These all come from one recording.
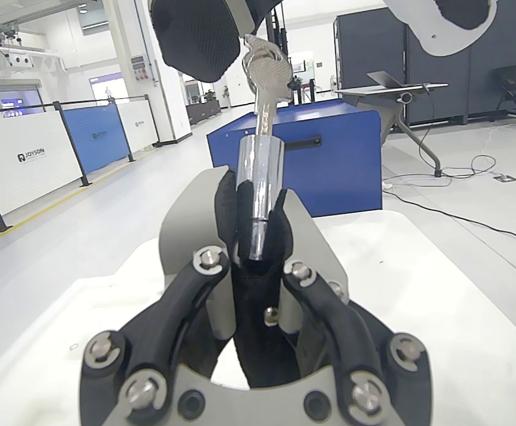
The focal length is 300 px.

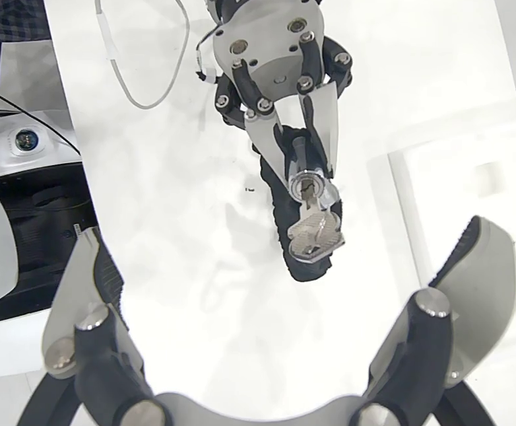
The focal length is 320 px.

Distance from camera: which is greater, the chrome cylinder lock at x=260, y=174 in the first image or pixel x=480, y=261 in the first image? pixel x=480, y=261 in the first image
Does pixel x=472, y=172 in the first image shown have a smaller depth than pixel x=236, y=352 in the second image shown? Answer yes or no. no
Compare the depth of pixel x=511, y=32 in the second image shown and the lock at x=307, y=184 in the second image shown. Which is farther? pixel x=511, y=32 in the second image shown
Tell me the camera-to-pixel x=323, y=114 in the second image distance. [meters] 0.179 metres
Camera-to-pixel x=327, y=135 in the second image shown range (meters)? 0.177 metres
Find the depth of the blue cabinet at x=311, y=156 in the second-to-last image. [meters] 0.687 metres
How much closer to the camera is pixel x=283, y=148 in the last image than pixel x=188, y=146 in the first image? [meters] 5.412 metres
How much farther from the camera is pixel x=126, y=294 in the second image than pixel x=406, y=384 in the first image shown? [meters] 0.376 metres
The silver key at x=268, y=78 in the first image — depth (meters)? 0.141 metres
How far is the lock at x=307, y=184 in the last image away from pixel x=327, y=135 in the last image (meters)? 0.033 metres
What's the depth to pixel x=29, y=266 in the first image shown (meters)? 2.033 metres
